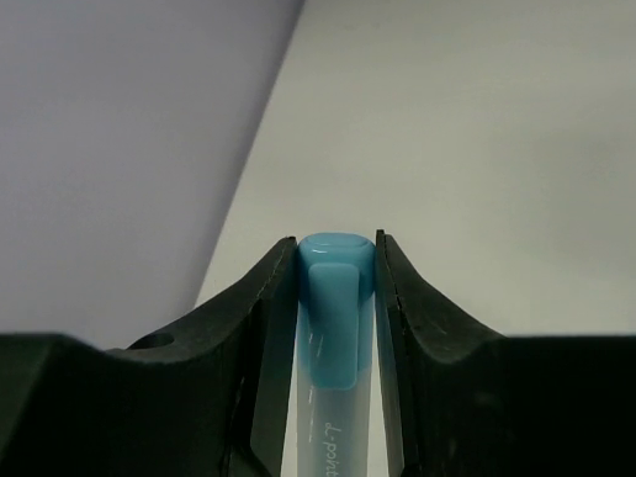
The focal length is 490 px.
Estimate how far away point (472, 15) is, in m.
0.441
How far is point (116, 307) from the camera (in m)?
0.600
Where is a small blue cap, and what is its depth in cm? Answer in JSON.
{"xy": [337, 261], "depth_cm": 13.8}
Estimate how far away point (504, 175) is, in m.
0.358
